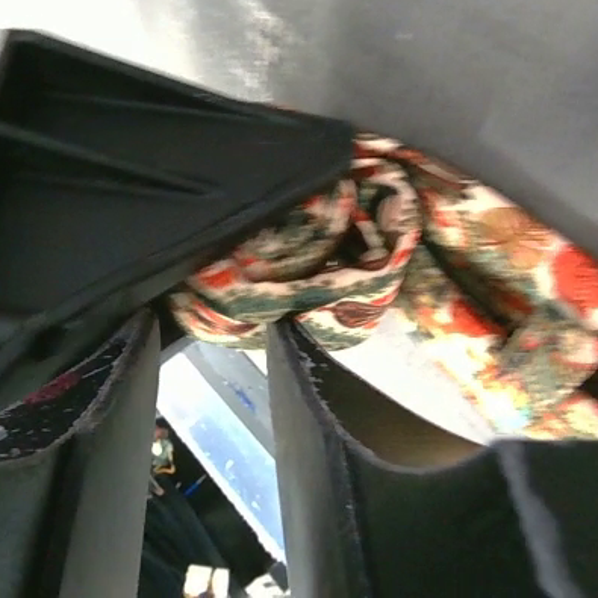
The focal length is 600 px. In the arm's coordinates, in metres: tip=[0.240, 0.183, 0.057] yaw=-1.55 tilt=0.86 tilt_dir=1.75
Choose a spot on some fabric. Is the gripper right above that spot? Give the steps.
Fabric: pixel (553, 347)
Where the gripper would land: (346, 217)
Error right in the picture ≈ 0.059 m
Error up in the picture ≈ 0.033 m (measured in the arm's xy plane; from this camera angle, the point appears below the landing spot)
Picture right, in the arm's axes = (cos(yaw), sin(yaw)) = (cos(-1.55), sin(-1.55)) = (0.021, -1.000)
Picture up, in the arm's axes = (-sin(yaw), cos(yaw)) = (1.000, 0.021)
Move = error right × picture right + error up × picture up = 0.059 × (0.021, -1.000) + 0.033 × (1.000, 0.021) = (0.034, -0.058) m
New position = tip + move = (0.240, 0.183) + (0.034, -0.058) = (0.274, 0.125) m
Distance to move = √(0.034² + (-0.058)²) = 0.067 m
Lined up (within 0.02 m)? 0.067 ≥ 0.02, so no
